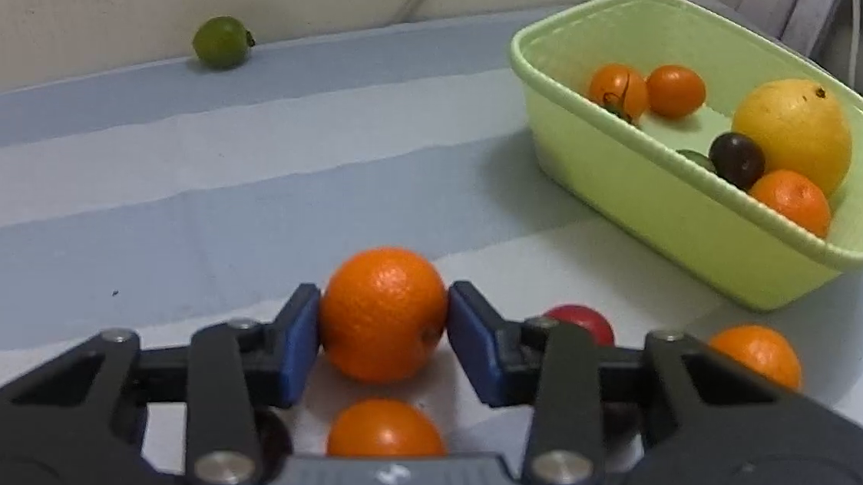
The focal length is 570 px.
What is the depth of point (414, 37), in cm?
34.1
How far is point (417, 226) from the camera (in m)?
0.212
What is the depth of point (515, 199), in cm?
22.9
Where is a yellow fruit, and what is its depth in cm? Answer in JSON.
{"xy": [794, 136], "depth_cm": 20.6}
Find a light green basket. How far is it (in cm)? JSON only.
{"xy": [709, 258], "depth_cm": 18.7}
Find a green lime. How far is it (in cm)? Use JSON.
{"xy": [223, 41], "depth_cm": 29.3}
